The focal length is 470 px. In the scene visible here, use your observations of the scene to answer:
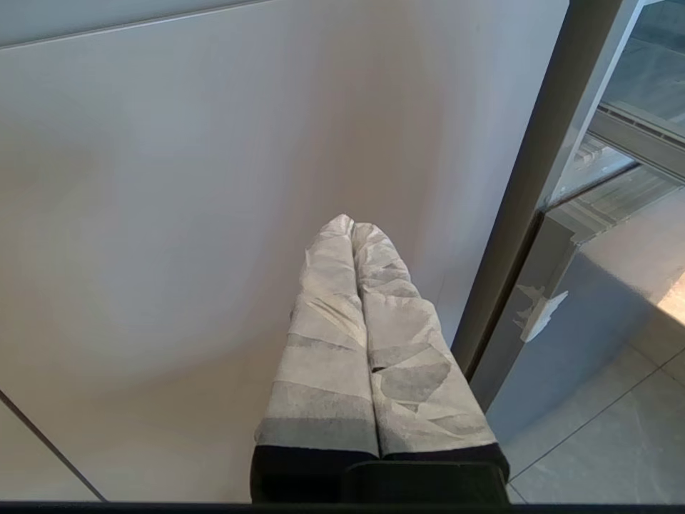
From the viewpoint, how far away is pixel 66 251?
289 millimetres

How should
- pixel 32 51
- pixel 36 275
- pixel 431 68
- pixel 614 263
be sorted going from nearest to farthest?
pixel 32 51 < pixel 36 275 < pixel 431 68 < pixel 614 263

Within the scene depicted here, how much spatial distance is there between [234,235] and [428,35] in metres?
0.210

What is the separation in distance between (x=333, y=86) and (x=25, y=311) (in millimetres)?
262

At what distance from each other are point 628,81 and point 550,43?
19.0 centimetres

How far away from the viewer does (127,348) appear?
1.226 feet

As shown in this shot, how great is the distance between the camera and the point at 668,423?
129.0 centimetres

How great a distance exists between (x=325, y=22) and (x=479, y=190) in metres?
0.306

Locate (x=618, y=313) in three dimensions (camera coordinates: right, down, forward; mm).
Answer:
(546, 113, 953)

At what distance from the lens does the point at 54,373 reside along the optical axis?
34.5 cm

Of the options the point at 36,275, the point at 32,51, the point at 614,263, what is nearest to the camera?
the point at 32,51

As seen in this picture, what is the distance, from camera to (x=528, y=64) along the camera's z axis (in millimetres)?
446

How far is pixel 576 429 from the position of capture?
125.9 cm

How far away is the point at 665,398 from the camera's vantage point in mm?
1344

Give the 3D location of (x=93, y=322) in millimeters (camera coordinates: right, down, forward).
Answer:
(-188, 49, 336)

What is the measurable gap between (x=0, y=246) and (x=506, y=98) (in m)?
0.436

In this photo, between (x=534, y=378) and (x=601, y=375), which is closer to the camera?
(x=534, y=378)

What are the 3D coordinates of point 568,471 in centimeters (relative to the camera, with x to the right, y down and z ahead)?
(55.9, 53.4, 118.1)

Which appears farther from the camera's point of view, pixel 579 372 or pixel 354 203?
pixel 579 372

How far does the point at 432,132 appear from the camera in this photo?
42.4cm

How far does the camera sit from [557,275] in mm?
604

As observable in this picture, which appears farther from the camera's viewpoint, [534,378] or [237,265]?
[534,378]

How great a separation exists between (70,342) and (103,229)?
0.341ft
